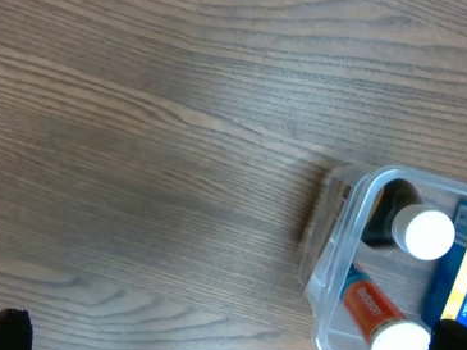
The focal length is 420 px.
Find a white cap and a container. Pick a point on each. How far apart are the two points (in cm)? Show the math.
White cap: at (421, 225), depth: about 23.6 cm
Container: at (401, 275), depth: about 36.6 cm
Offset across the image: about 7.0 cm
Depth offset = 36.6 - 23.6 = 13.0 cm
Straight-line distance = sqrt(offset across the image^2 + depth offset^2) = sqrt(7.0^2 + 13.0^2) = 14.8 cm
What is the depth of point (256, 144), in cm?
33.7
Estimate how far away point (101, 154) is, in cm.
32.9
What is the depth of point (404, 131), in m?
0.34
